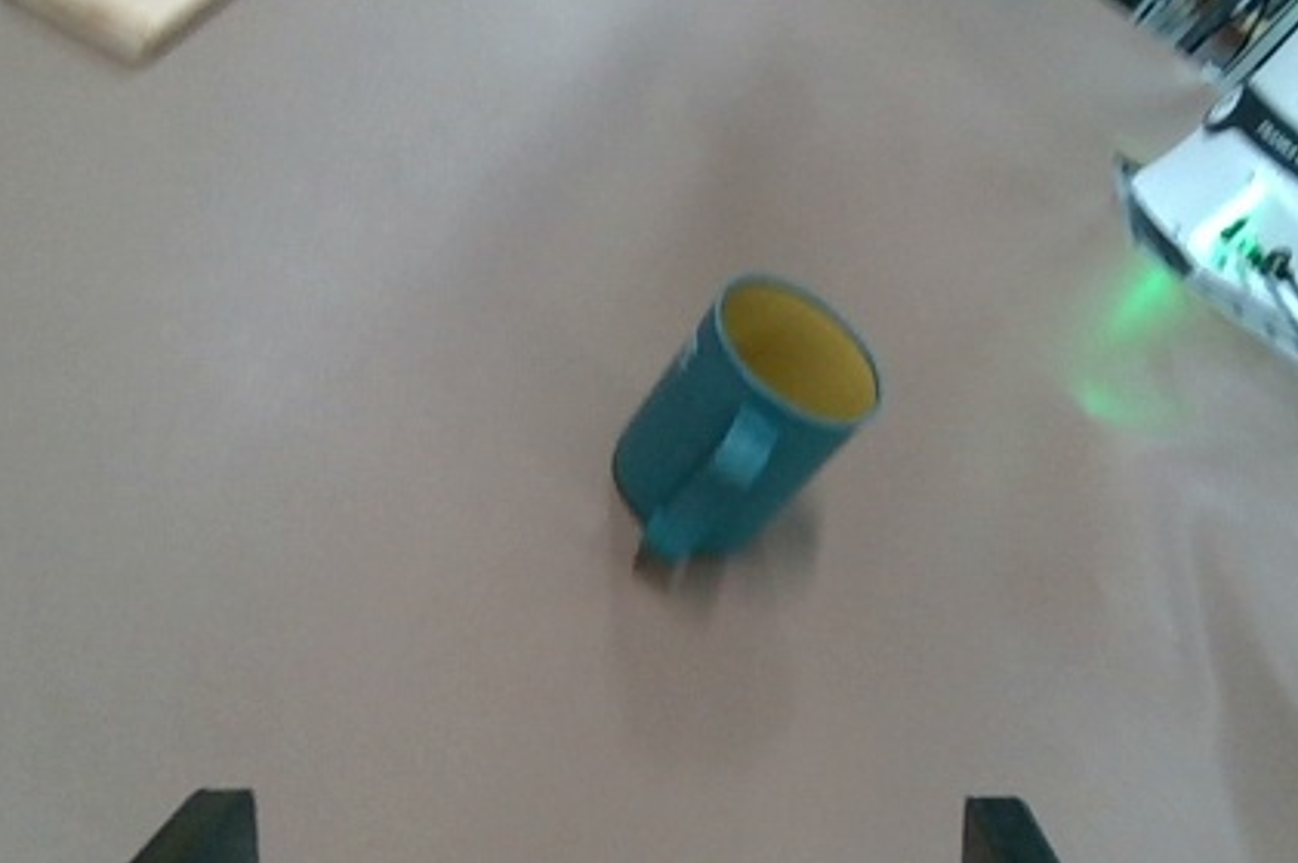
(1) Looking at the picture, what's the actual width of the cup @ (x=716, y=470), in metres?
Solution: about 0.072 m
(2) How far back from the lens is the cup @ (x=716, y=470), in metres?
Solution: about 0.446 m
